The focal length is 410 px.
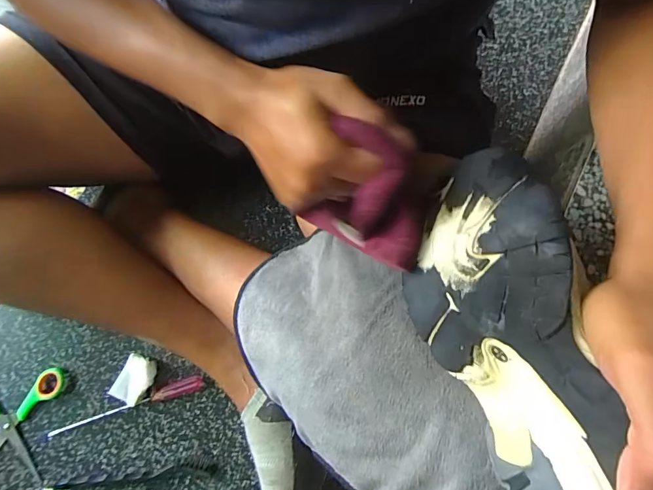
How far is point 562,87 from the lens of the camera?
1.851ft

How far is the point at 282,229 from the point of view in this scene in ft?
1.780

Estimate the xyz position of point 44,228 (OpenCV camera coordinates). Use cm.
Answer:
(-27.3, -1.6, 39.8)

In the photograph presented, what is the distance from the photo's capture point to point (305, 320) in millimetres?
327

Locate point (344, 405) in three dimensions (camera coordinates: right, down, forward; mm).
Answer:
(12, 105, 276)

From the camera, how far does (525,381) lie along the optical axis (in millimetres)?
208

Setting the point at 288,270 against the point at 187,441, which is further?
the point at 187,441

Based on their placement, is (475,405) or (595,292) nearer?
(595,292)

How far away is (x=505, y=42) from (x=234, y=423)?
64.8cm

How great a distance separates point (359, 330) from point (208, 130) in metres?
0.283

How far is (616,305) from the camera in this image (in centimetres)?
18.7

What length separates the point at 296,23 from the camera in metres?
0.283

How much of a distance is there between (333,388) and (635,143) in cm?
24.5

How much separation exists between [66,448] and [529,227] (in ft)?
1.770

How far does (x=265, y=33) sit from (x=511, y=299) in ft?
0.816

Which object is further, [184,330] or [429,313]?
[184,330]

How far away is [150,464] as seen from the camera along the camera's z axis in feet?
1.574

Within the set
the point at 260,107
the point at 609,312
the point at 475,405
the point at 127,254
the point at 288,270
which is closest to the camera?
the point at 609,312

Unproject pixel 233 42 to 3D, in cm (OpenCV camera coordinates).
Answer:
(-7.2, -15.5, 31.0)

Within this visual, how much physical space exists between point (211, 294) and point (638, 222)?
1.169ft

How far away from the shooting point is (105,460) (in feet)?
1.571

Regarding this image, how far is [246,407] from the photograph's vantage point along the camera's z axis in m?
0.444

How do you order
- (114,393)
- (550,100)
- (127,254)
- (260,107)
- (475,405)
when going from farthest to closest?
(550,100), (114,393), (127,254), (260,107), (475,405)
